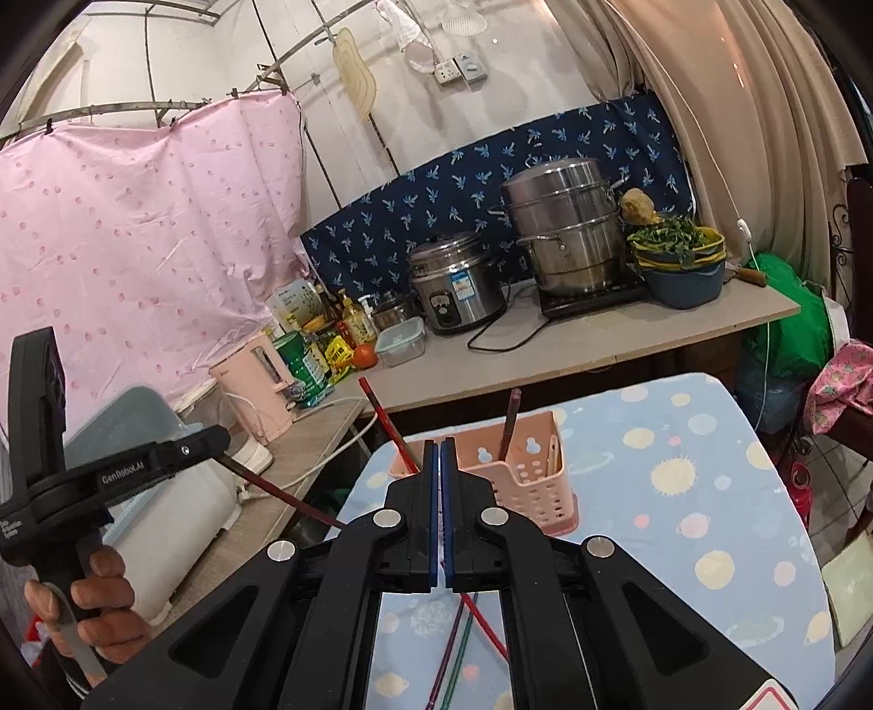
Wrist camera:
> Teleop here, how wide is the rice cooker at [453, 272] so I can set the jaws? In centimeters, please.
~24.0 cm.
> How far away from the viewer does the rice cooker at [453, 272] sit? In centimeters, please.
~88.3 cm.
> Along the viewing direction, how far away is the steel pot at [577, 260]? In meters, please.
~0.706 m.
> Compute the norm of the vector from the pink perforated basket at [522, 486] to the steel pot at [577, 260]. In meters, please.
~0.582 m.
